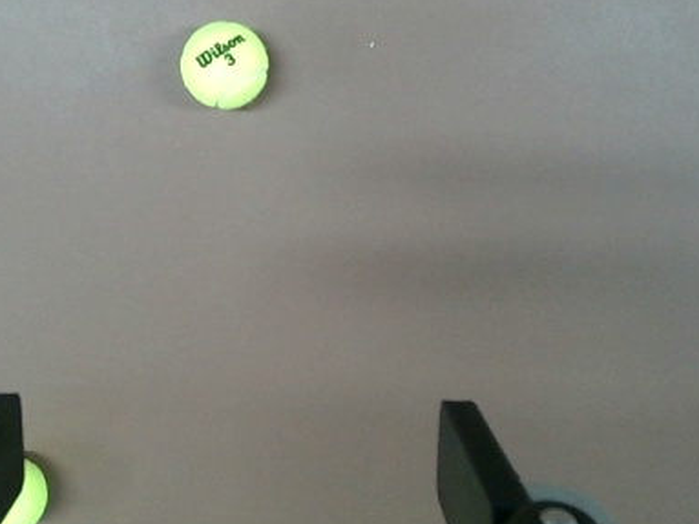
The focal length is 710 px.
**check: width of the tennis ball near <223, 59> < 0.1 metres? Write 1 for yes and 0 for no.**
1

